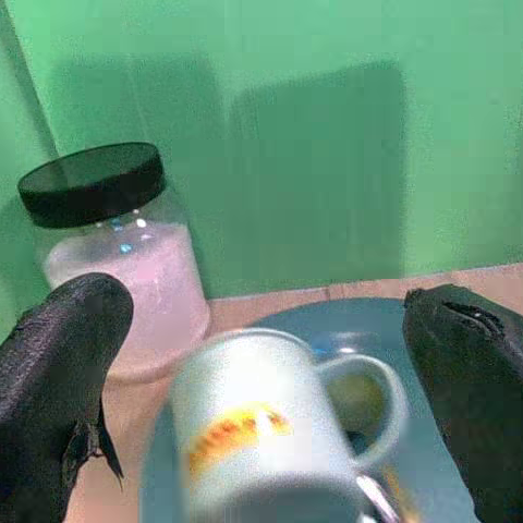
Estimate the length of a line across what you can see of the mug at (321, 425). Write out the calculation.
Actual size ~ 10.1 cm
Opposite edges: (174, 425), (404, 425)
Size in the image = 404 - 174 = 230 px
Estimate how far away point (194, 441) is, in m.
0.18
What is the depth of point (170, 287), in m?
0.30
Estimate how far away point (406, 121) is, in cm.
30.5
